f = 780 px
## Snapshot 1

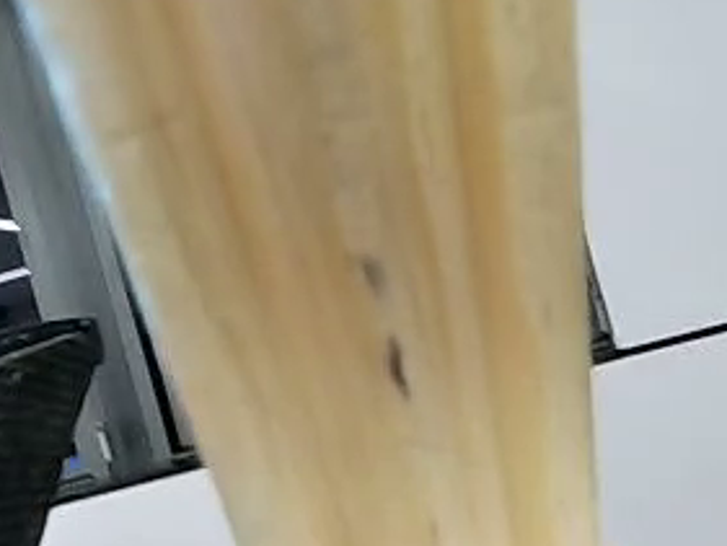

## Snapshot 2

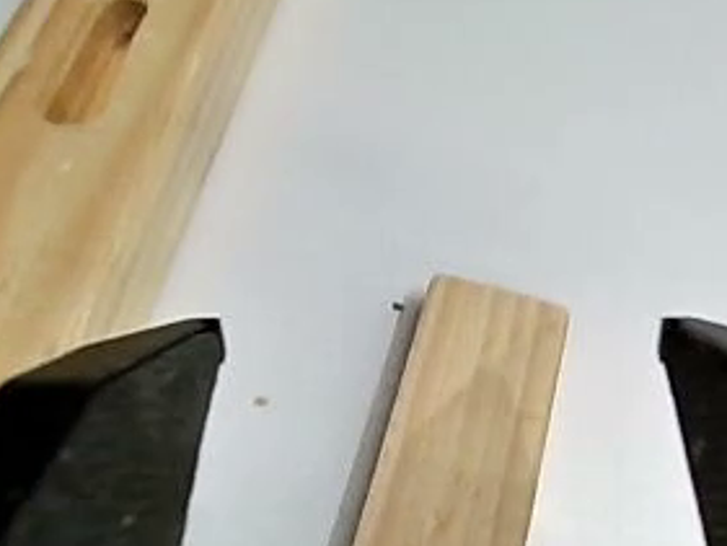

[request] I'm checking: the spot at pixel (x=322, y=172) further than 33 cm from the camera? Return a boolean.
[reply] False
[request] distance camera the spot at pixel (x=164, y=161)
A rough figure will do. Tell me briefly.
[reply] I'd say 14 cm.
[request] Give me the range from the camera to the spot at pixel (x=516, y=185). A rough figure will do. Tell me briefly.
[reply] Looks like 16 cm.
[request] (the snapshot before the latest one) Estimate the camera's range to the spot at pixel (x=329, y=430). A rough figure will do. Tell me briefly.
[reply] Approximately 8 cm.
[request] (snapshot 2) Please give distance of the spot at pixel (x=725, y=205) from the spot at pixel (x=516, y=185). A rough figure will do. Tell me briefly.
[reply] ~4 cm
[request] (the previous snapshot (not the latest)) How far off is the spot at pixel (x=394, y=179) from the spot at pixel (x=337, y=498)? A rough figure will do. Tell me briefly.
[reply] Around 3 cm, point to point.
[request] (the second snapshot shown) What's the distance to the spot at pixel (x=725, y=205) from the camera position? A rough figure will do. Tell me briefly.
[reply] The camera is 15 cm from the spot at pixel (x=725, y=205).
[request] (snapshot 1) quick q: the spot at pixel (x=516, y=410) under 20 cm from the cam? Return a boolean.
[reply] True
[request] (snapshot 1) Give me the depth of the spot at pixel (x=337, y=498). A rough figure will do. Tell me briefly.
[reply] 8 cm, roughly.
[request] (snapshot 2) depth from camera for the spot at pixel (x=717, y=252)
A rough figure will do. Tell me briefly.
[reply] About 15 cm from the camera.
